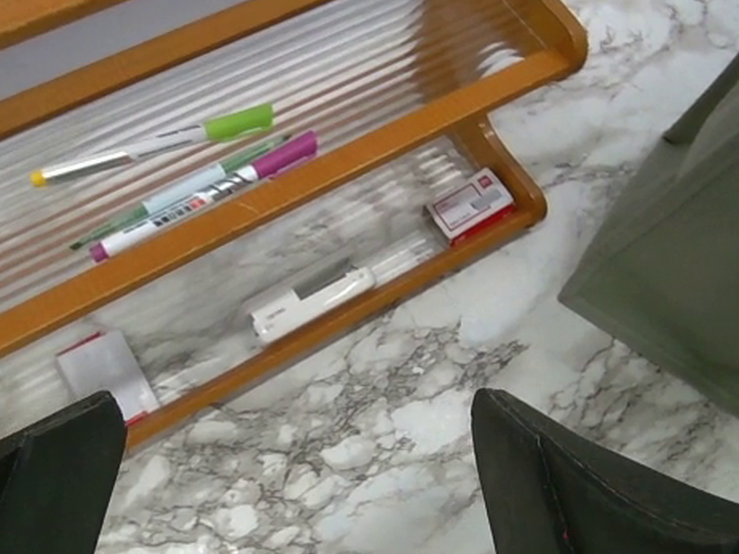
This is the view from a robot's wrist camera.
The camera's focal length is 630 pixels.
[request] Is the orange wooden rack seen at (288, 206) less than 20 cm from the camera?
[reply] nope
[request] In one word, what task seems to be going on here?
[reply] Organizing
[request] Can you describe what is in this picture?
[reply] A wooden-framed rack with clear ribbed panels holds pens and small white items on a marbled surface, with a green fabric object to the right and dark gripper fingers at the bottom.
[request] How far away does the spot at pixel (47, 243) sit from the point where this was shot? (Unit: cm)
[reply] 32.7
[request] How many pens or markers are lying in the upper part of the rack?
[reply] Three pens
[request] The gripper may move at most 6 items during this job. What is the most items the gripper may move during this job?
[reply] The gripper may move at most 6 items.
